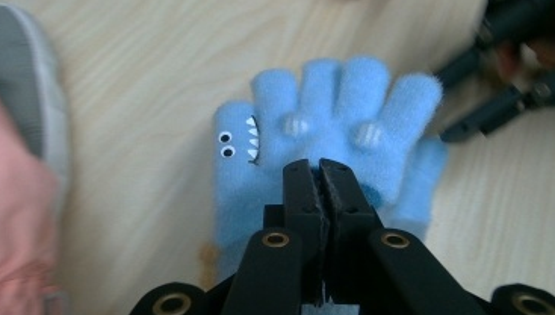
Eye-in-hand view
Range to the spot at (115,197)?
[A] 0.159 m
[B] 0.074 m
[A] 0.159 m
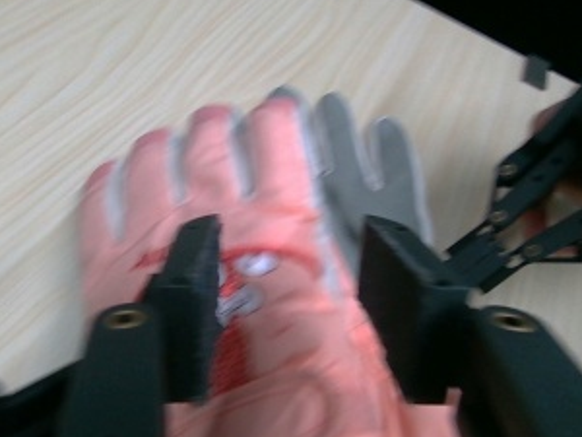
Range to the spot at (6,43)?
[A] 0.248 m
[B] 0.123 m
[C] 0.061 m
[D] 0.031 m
[A] 0.248 m
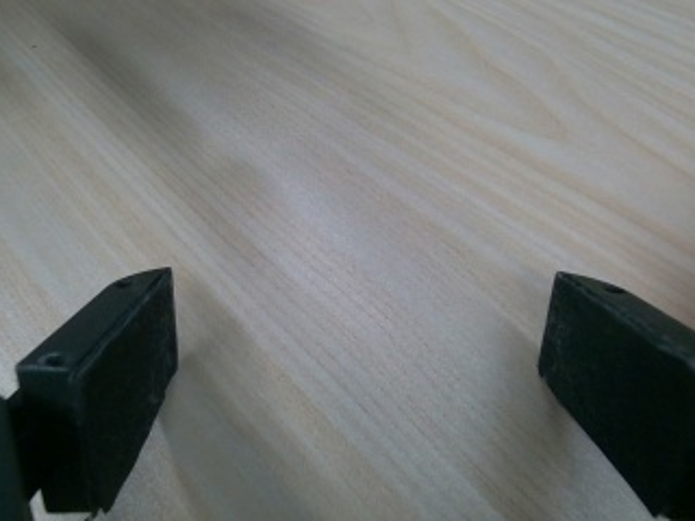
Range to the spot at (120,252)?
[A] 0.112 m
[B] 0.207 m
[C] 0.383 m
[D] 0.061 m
[A] 0.112 m
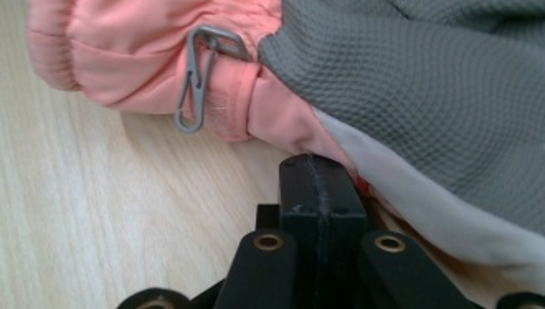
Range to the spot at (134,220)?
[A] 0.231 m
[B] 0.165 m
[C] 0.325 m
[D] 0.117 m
[D] 0.117 m
